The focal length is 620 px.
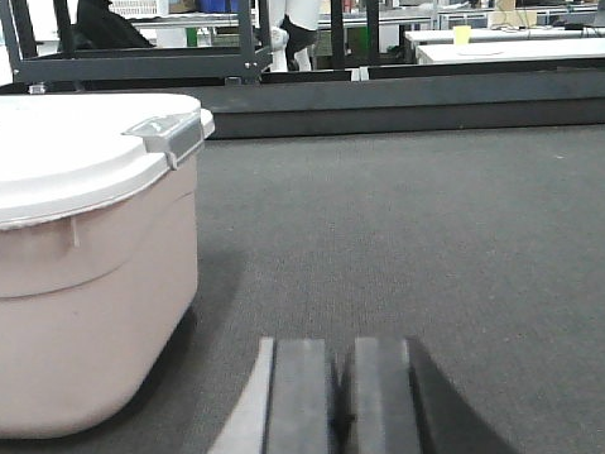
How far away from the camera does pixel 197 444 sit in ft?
1.099

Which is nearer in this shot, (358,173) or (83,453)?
(83,453)

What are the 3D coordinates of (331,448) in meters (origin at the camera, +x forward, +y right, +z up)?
(0.084, 0.004, -0.029)

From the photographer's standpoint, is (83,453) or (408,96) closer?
(83,453)

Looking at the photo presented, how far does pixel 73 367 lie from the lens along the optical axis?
33.3 centimetres

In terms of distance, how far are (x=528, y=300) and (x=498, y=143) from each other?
0.464 m

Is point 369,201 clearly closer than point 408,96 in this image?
Yes

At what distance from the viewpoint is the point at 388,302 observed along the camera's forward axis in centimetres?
47.2

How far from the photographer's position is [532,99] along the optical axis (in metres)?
0.949

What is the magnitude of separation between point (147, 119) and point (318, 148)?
1.775 ft

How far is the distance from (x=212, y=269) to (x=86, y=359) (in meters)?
0.228

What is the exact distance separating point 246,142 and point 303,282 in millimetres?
521

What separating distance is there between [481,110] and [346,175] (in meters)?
0.302

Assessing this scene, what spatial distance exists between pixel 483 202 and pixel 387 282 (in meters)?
0.214

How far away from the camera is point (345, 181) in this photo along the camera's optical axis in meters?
0.763

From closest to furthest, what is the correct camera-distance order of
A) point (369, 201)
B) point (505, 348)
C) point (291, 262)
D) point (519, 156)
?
point (505, 348)
point (291, 262)
point (369, 201)
point (519, 156)

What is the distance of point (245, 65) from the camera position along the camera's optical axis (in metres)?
1.477

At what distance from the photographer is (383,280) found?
19.92 inches

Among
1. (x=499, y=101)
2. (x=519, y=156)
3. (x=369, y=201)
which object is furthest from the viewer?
(x=499, y=101)

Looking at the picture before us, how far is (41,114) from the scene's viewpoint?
43.1 cm

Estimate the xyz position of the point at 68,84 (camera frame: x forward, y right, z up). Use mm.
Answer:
(1628, -595, 366)

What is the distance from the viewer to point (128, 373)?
14.29 inches

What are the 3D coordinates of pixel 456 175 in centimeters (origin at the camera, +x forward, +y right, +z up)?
(75.0, 18.7, 6.3)
